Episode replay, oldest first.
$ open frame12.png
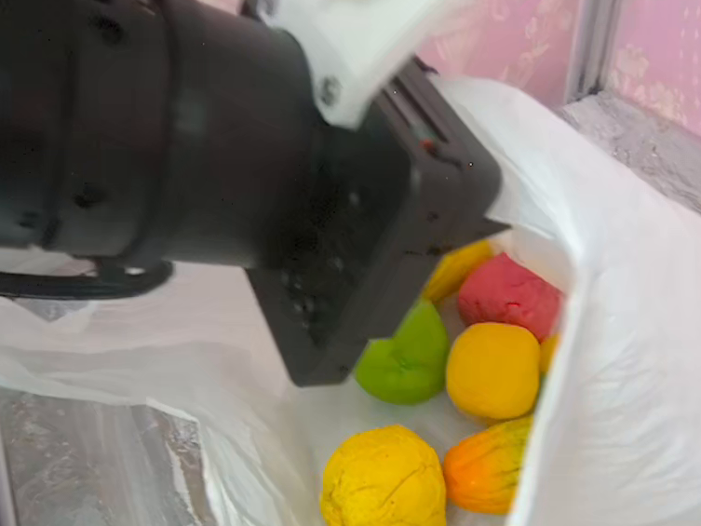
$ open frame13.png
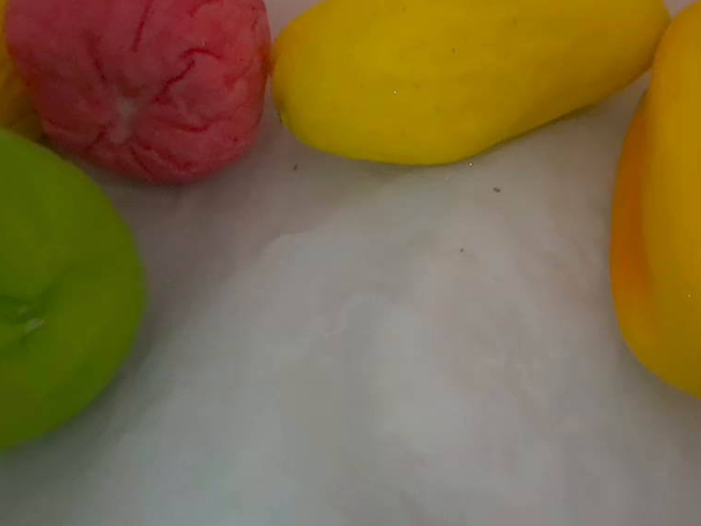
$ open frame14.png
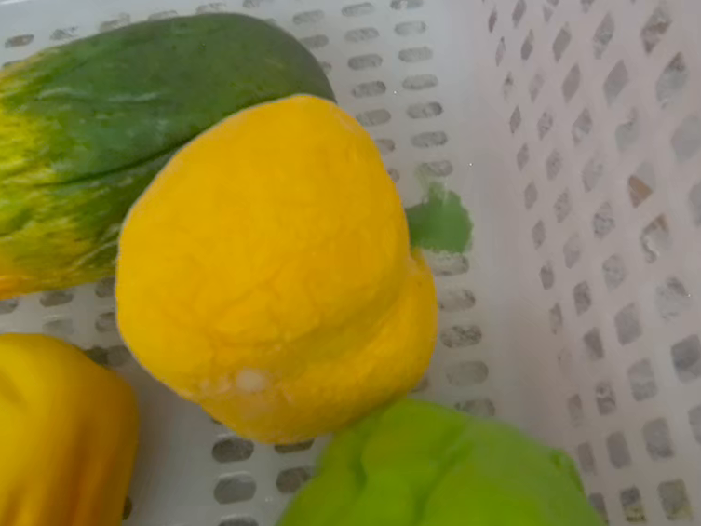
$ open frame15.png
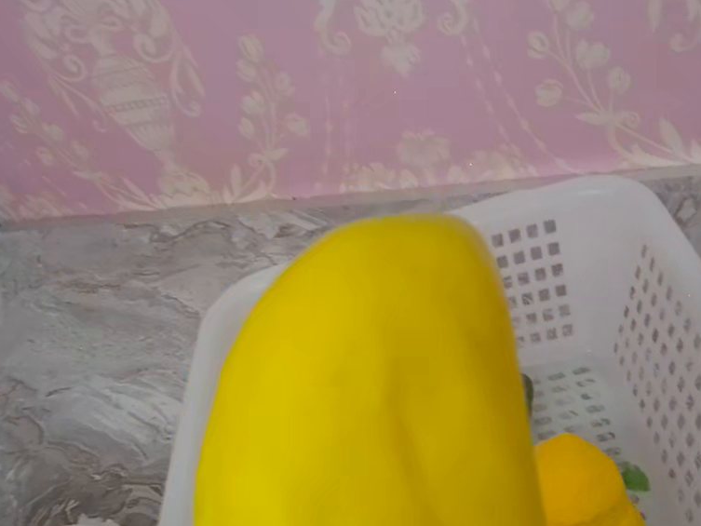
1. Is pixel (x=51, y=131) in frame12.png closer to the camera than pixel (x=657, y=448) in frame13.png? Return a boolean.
true
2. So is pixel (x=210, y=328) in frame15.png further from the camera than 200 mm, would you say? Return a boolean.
true
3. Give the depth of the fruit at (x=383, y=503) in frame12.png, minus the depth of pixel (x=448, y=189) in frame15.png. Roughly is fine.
-266 mm
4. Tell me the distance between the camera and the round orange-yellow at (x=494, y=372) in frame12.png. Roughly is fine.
378 mm
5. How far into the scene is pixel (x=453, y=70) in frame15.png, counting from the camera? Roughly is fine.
526 mm
